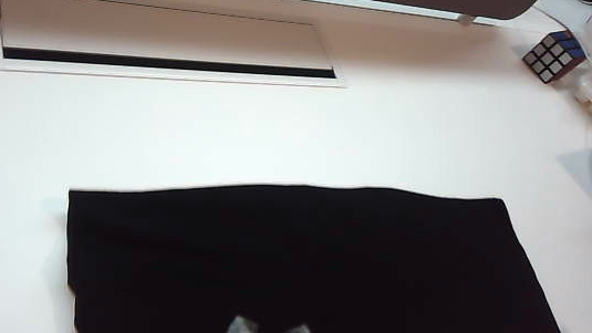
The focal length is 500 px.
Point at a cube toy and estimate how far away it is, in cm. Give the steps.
Location: (559, 52)
Endpoints: (542, 40), (567, 71)
Apparent size = √((567 − 542)² + (71 − 40)²) = 40 px
Actual size ≈ 6.2 cm
Depth = focal length × actual size ÷ apparent size = 500 × 6.2 ÷ 40 = 77.5 cm
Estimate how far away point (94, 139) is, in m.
0.447
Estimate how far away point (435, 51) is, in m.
0.749
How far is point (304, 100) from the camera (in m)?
0.582
